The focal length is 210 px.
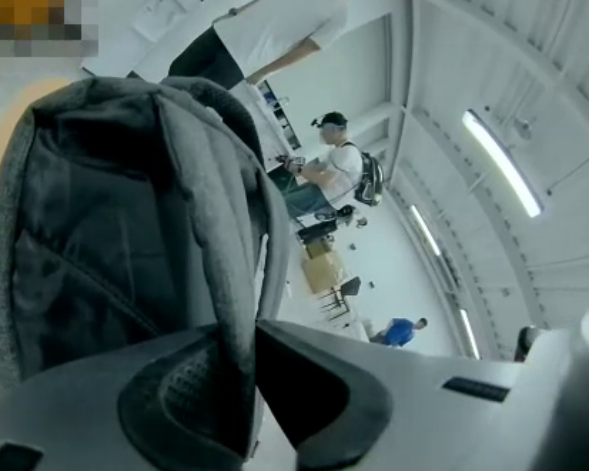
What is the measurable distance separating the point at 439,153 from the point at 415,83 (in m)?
1.06

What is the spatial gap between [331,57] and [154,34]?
67.66 inches

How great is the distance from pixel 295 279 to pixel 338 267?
1.09 metres

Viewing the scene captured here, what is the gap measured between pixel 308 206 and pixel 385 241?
13.054 ft

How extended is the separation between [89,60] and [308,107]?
2.21m

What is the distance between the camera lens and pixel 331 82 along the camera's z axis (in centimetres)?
212.1

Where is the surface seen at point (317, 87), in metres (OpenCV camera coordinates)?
(0.314, -1.625, 2.124)

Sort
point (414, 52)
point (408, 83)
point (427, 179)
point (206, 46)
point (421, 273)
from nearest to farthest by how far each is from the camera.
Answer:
1. point (206, 46)
2. point (414, 52)
3. point (408, 83)
4. point (427, 179)
5. point (421, 273)

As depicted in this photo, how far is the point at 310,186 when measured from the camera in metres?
1.62

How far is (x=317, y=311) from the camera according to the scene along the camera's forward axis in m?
3.18

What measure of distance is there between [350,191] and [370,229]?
12.363ft

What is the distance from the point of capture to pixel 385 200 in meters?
5.11

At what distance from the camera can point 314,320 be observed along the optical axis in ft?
9.27

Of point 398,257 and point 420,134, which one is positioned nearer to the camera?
point 420,134

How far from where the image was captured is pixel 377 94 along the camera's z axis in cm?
262.0

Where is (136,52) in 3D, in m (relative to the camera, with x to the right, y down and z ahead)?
(-0.854, -1.069, 0.767)

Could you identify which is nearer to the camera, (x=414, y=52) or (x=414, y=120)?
(x=414, y=52)

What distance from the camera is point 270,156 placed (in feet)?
6.56

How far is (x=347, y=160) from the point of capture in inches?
59.26

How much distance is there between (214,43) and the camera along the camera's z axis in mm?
1041

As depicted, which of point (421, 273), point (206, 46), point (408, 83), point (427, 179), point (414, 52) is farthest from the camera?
point (421, 273)

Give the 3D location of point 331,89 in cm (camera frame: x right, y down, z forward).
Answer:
(49.2, -167.0, 221.9)
